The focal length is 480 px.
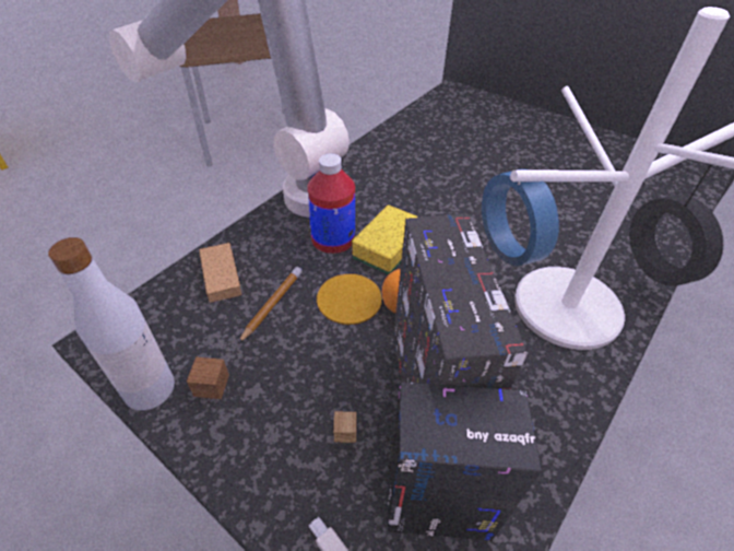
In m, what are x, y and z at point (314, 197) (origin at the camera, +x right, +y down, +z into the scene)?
(-0.074, -0.109, 0.672)

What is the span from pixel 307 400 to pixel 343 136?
0.404 m

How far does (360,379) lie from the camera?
0.588 m

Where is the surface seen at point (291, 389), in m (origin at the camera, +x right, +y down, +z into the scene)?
(-0.092, 0.137, 0.576)

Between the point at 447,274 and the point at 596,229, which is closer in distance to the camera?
the point at 447,274

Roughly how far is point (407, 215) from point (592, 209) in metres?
0.319

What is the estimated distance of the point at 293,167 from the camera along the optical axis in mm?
743

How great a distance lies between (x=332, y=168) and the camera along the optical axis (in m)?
0.651

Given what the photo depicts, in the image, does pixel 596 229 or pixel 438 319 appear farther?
pixel 596 229

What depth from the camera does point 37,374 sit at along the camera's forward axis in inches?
52.88

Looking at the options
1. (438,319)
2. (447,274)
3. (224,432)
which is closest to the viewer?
(438,319)

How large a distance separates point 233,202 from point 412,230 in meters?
1.560

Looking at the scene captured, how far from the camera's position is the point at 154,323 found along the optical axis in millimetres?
639

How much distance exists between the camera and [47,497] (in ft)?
3.659

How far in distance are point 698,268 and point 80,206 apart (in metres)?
2.013

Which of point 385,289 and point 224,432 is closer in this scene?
point 224,432

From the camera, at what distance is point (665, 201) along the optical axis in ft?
2.015

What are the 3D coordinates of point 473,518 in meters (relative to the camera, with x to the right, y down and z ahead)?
(0.092, 0.212, 0.428)

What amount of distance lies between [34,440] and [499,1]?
1.506 m

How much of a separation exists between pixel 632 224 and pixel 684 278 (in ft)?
0.317

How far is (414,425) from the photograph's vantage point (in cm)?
36.7

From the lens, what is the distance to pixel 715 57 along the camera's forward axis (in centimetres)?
83.0

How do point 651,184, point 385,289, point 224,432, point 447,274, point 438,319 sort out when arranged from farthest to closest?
point 651,184, point 385,289, point 224,432, point 447,274, point 438,319
